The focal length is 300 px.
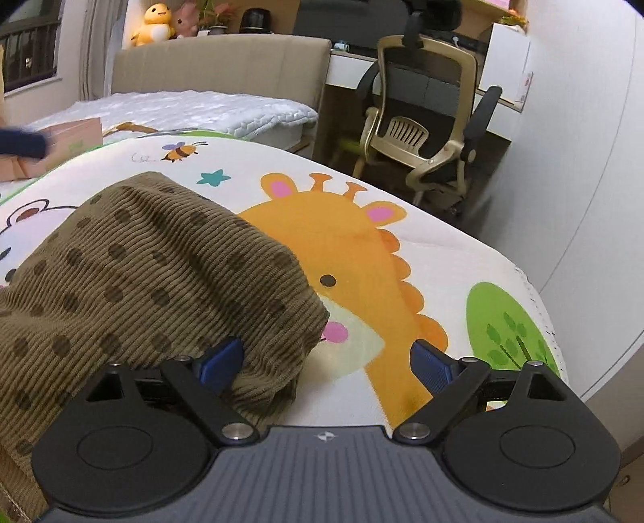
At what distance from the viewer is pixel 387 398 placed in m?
0.16

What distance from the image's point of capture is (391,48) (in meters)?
0.88

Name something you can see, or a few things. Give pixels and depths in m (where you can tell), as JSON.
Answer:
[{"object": "garment", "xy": [153, 274], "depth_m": 0.111}, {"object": "giraffe", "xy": [354, 258], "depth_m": 0.262}, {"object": "cardboard box", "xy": [69, 141]}, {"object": "chair", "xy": [427, 121], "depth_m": 1.008}]

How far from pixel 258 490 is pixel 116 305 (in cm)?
9.7

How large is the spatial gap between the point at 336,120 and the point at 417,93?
0.48 meters

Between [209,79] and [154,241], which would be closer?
[154,241]

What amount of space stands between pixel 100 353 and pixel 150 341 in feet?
0.07

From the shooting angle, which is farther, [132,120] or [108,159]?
[132,120]

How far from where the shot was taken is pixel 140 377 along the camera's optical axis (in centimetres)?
7.5

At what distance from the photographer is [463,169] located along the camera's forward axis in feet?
3.08

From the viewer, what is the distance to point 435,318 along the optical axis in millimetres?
217

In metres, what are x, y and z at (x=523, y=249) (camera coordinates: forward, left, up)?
(0.853, -0.666, 0.084)

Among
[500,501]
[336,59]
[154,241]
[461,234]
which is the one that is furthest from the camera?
[336,59]

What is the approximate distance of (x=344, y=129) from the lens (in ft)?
4.77

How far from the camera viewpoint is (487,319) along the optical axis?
0.750 feet

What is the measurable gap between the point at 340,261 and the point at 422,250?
9.2 centimetres

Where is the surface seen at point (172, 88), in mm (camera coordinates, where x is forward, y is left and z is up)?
(1222, 822, 991)

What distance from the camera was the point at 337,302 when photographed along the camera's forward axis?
0.714 ft
